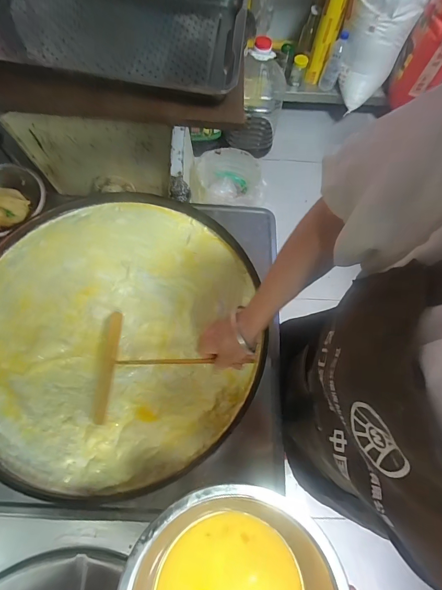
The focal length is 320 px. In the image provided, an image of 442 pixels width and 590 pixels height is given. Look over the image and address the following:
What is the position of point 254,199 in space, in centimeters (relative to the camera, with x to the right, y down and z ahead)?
(14.3, -41.7, 137.5)

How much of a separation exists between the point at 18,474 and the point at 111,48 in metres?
0.803

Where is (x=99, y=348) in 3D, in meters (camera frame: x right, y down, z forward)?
(-0.211, 0.092, 0.545)

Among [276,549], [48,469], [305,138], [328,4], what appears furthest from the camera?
[305,138]

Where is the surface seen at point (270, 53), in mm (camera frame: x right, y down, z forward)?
(214, -1048, 1357)

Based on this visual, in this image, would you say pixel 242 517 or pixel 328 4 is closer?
pixel 242 517

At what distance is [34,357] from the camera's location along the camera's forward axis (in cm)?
52.6

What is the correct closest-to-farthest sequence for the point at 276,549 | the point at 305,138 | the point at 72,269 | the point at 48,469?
the point at 276,549, the point at 48,469, the point at 72,269, the point at 305,138

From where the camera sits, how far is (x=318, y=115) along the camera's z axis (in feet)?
6.212

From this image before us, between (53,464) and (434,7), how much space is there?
87.52 inches

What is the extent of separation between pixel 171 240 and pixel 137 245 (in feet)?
0.220

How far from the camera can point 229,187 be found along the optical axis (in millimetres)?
1512

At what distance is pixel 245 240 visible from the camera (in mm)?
719

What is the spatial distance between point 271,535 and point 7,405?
0.437 m

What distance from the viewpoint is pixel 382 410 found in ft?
0.763

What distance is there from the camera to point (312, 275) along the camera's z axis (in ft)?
1.294

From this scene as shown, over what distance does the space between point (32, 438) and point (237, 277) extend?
0.432m

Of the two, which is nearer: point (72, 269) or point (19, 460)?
point (19, 460)

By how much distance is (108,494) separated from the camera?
0.463 m

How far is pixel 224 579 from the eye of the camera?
30.7 cm

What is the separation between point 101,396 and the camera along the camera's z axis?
0.516 meters

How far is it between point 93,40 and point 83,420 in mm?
761

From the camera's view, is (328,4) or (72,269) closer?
(72,269)
